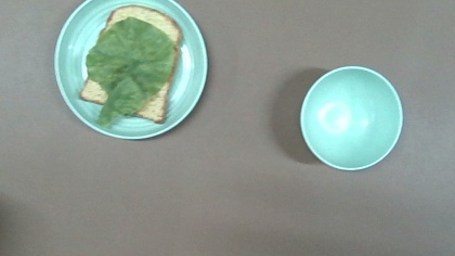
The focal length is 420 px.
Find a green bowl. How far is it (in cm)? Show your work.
Position in the image: (351, 119)
Edges: (315, 155), (388, 81)
Span in pixels = √((388 - 315)² + (155 - 81)²) = 104 px
Actual span ≈ 13.5 cm
Depth = focal length × actual span / span in pixels = 420 × 13.5 / 104 = 54.5 cm
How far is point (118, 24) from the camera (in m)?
0.549
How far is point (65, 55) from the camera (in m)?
0.557
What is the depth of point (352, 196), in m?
0.608
